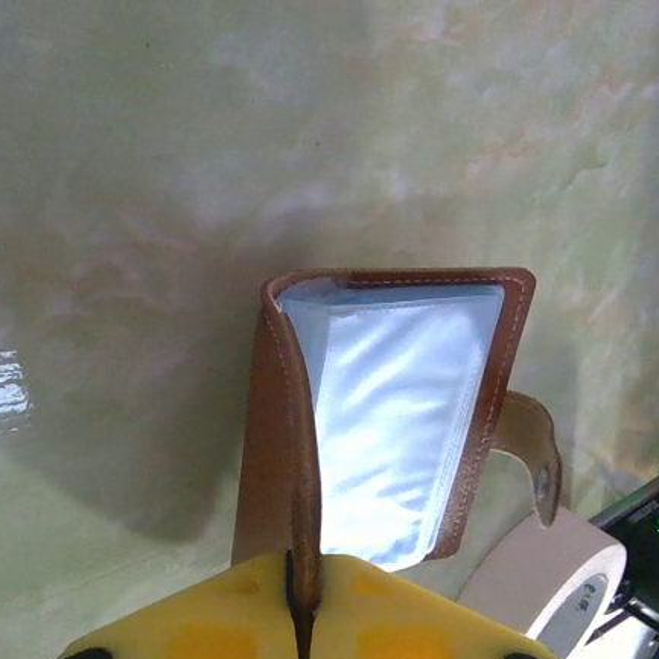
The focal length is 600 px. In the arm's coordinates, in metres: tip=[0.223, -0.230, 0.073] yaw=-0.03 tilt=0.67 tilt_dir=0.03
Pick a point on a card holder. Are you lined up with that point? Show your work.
Card holder: pixel (397, 411)
Spot straight below the gripper: (140, 393)
Offset right in the image ≈ 0.056 m
Offset up in the image ≈ -0.011 m
Image right, in the arm's axes = (cos(yaw), sin(yaw)) = (cos(-0.03), sin(-0.03)) = (1.000, -0.030)
Image up, in the arm's axes = (-sin(yaw), cos(yaw)) = (0.030, 1.000)
Move = offset right × image right + offset up × image up = 0.056 × (1.000, -0.030) + (-0.011) × (0.030, 1.000) = (0.056, -0.013) m
New position = tip + move = (0.223, -0.230) + (0.056, -0.013) = (0.279, -0.243) m
Distance to move = √(0.056² + (-0.013)²) = 0.057 m
Lined up (within 0.02 m)? 0.057 ≥ 0.02, so no
